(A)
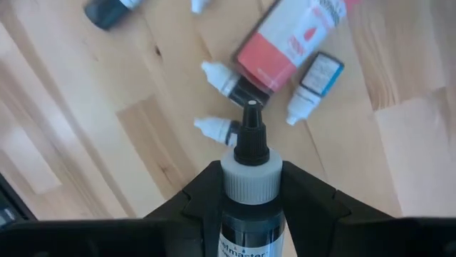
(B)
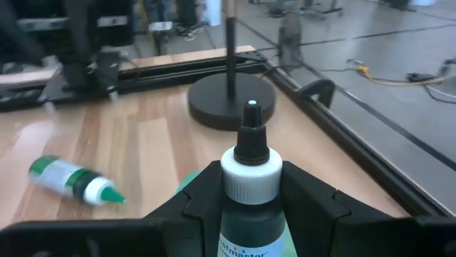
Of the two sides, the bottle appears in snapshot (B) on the left.
